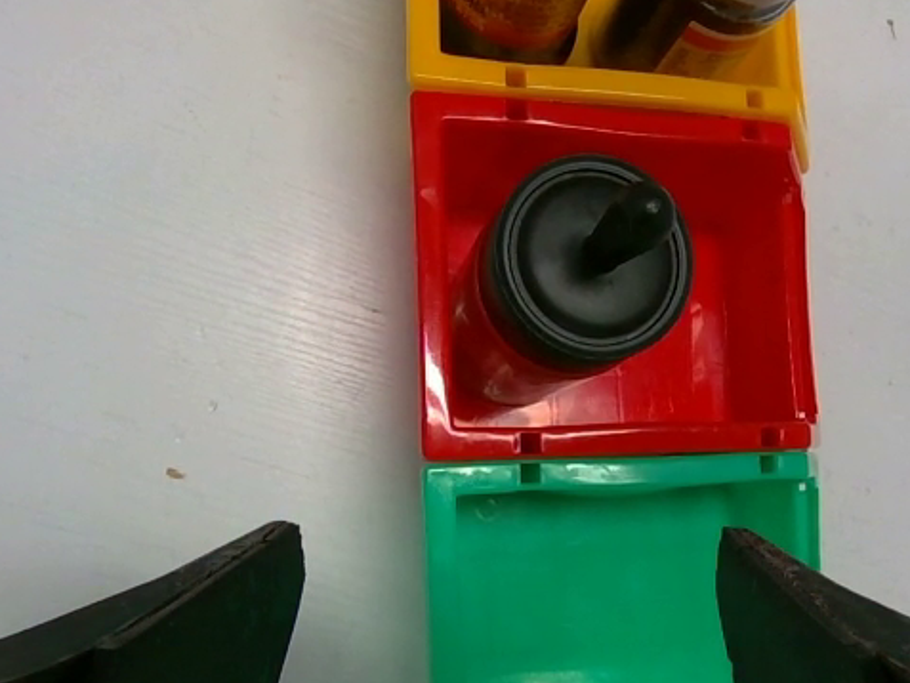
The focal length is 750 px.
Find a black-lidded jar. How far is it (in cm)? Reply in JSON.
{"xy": [575, 281], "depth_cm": 21.6}
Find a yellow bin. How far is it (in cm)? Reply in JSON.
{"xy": [765, 90], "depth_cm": 26.9}
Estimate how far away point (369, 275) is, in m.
0.310
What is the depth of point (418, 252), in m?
0.238
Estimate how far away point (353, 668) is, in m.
0.304
